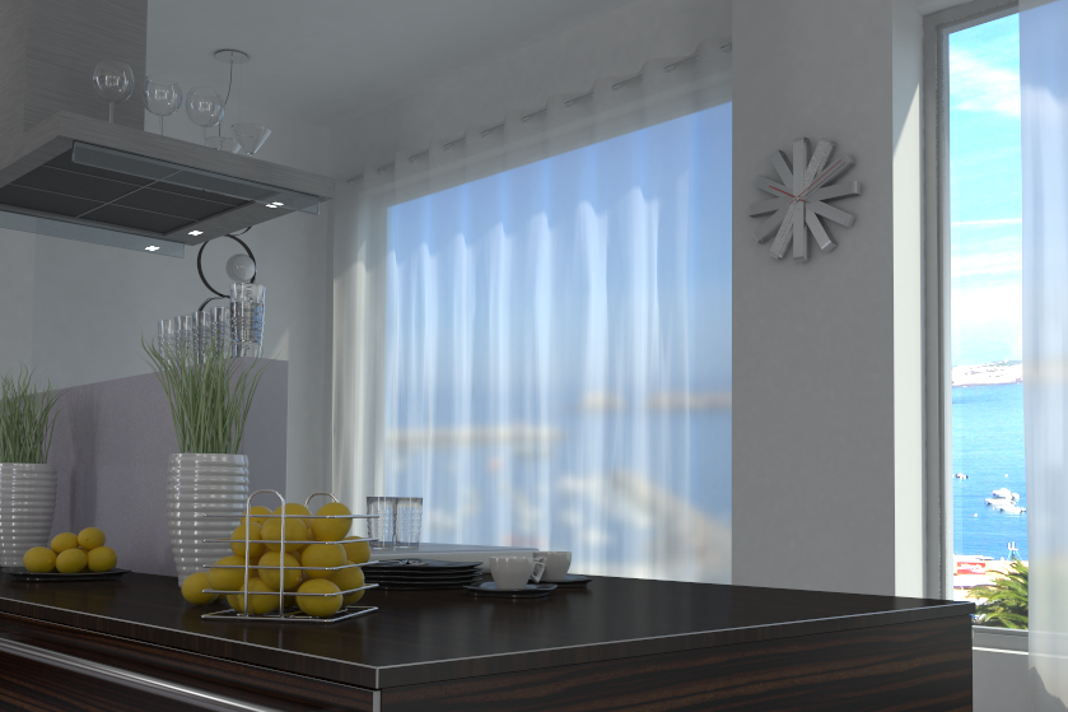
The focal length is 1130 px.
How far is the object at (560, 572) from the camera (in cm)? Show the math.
Opposite edges: (541, 577), (592, 577)
True size ≈ 10.1 cm
Size in the image = 592 - 541 = 51 px
Distance from the camera = focal length × true size / size in the image = 1130 × 10.1 / 51 = 223.8 cm
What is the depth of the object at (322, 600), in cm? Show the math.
Opposite edges: (295, 597), (342, 597)
True size ≈ 6.2 cm
Size in the image = 342 - 295 = 47 px
Distance from the camera = focal length × true size / size in the image = 1130 × 6.2 / 47 = 149.1 cm
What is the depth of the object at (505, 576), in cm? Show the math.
Opposite edges: (467, 587), (555, 587)
True size ≈ 15.6 cm
Size in the image = 555 - 467 = 88 px
Distance from the camera = focal length × true size / size in the image = 1130 × 15.6 / 88 = 200.3 cm
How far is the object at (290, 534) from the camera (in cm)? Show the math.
Opposite edges: (261, 534), (308, 534)
True size ≈ 6.3 cm
Size in the image = 308 - 261 = 47 px
Distance from the camera = focal length × true size / size in the image = 1130 × 6.3 / 47 = 151.5 cm
